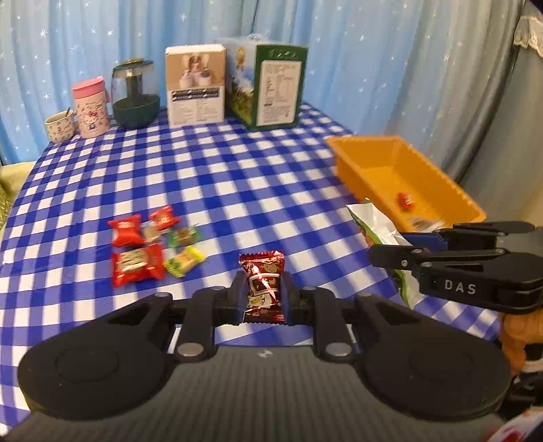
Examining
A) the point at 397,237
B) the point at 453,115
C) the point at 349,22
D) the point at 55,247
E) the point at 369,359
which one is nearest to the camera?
the point at 369,359

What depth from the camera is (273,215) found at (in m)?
0.367

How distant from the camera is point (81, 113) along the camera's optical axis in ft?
1.496

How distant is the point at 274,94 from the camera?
50.3cm

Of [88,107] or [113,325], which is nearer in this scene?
[113,325]

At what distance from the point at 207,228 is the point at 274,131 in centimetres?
32.5

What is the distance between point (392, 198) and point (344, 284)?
0.229m

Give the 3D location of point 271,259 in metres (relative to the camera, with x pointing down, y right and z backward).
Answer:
(0.027, 0.004, -0.154)

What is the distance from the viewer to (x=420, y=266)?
131 millimetres

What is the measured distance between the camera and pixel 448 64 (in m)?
0.703

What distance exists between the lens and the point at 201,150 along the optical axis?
473 millimetres

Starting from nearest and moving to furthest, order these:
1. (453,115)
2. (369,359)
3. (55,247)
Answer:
1. (369,359)
2. (55,247)
3. (453,115)

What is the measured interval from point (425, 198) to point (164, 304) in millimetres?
504

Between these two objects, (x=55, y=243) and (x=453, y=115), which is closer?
(x=55, y=243)

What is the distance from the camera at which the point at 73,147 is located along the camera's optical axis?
464mm

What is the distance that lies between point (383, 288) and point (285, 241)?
0.145 meters

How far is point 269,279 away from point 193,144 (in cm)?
41.6

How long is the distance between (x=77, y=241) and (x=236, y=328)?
251 millimetres

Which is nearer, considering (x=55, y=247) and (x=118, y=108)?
(x=55, y=247)

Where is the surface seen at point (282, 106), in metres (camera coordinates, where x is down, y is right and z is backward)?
(-0.241, 0.040, -0.531)

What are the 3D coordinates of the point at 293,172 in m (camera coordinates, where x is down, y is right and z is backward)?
(-0.075, 0.052, -0.450)

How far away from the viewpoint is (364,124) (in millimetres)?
974

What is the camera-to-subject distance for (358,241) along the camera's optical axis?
0.345 metres
